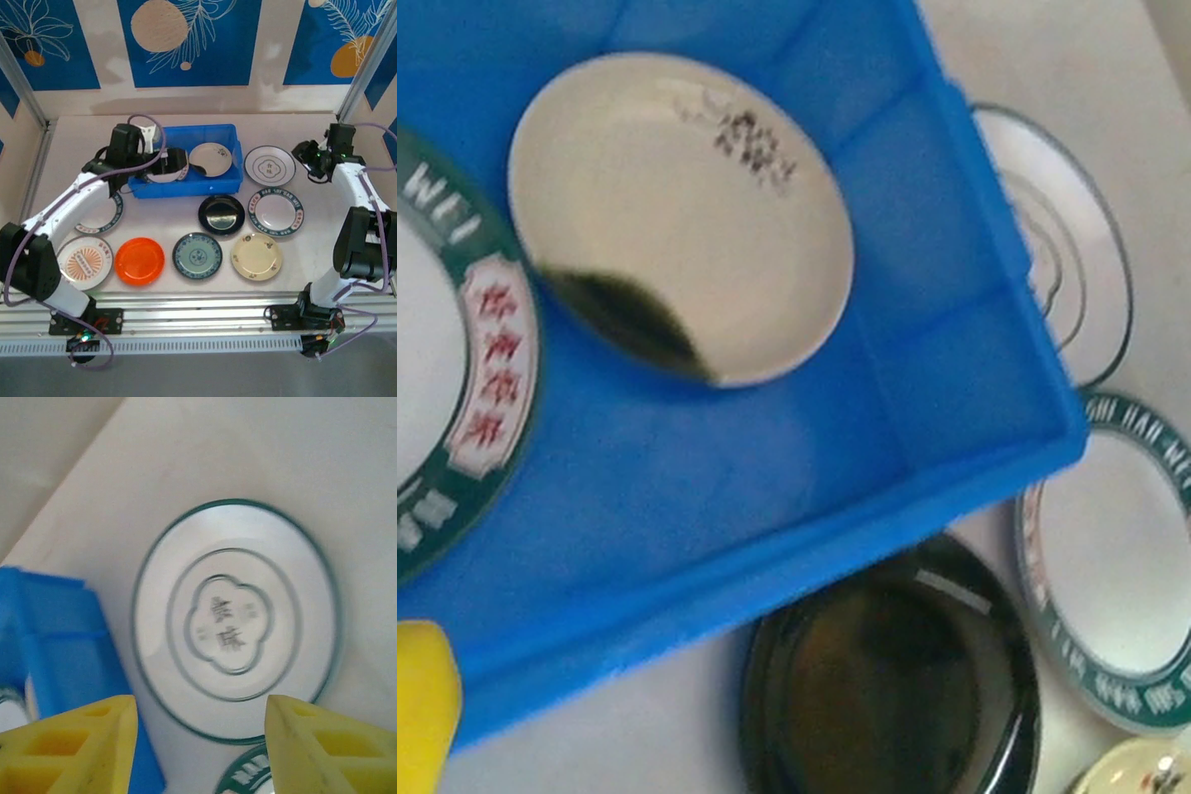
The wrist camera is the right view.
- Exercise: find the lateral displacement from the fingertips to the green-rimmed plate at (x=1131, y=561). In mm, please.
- Right: 160mm.
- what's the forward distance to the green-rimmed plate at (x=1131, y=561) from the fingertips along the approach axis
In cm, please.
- 28.0cm.
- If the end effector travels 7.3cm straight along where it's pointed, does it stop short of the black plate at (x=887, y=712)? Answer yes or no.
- Yes.
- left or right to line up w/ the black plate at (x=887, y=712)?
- Right.
